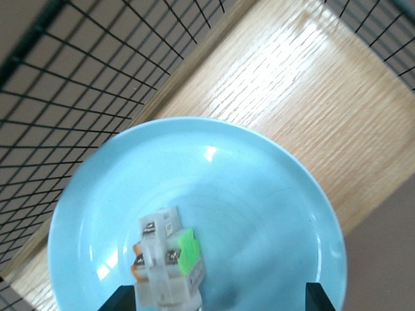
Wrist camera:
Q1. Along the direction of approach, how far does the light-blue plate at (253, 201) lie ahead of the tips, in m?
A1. Along the tool axis, the light-blue plate at (253, 201) sits beyond the tool tip by 0.019 m.

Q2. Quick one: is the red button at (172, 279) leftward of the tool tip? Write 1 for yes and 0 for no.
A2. 1

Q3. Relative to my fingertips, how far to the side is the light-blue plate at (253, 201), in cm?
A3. To be in line with the light-blue plate at (253, 201), the fingertips should slide 1.8 cm to the right.

